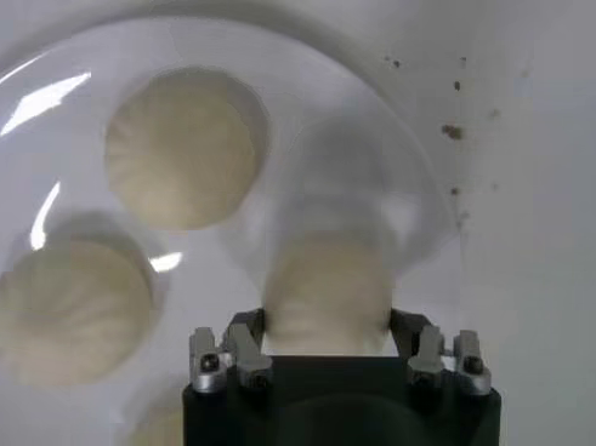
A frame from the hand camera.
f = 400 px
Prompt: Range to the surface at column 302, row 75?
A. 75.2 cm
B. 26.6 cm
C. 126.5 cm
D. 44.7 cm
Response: B. 26.6 cm

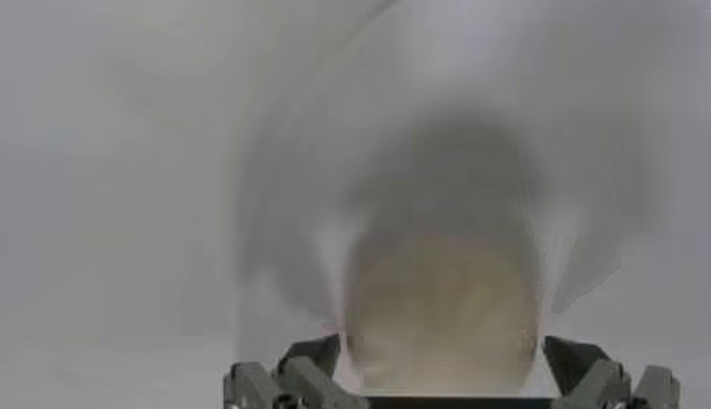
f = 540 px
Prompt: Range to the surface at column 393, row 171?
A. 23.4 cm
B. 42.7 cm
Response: A. 23.4 cm

